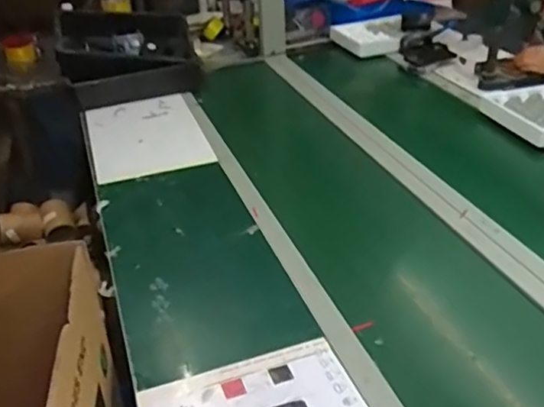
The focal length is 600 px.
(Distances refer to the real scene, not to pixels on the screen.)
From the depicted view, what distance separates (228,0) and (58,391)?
182.5cm

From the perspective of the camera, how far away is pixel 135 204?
1.263 meters

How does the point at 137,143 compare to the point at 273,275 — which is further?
the point at 137,143

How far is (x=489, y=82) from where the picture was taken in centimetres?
173.1

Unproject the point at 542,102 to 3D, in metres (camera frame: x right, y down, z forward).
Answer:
(0.669, -0.249, 1.521)

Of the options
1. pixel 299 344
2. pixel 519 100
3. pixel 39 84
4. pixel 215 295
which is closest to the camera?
pixel 299 344

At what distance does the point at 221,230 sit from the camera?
3.777ft

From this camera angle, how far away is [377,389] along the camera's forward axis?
0.831 metres

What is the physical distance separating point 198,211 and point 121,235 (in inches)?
6.40

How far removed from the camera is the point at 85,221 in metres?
1.701

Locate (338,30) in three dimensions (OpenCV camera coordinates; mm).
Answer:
(224, -587, 2043)

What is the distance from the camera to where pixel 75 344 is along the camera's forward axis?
69.5cm

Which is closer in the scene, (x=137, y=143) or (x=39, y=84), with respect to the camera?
(x=137, y=143)

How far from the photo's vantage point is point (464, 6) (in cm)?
216.1

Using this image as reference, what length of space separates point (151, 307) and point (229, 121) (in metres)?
0.824

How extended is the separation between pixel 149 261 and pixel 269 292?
0.244 meters

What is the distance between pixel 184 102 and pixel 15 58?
886mm

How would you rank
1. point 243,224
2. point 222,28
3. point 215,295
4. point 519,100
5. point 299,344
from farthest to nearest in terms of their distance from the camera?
1. point 222,28
2. point 519,100
3. point 243,224
4. point 215,295
5. point 299,344

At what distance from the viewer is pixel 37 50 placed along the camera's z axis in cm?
222.7

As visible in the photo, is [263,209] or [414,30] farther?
[414,30]

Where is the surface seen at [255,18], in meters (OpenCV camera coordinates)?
(-0.056, -0.619, 2.005)

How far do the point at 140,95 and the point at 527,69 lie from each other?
1.097m

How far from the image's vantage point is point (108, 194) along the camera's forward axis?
4.273 ft
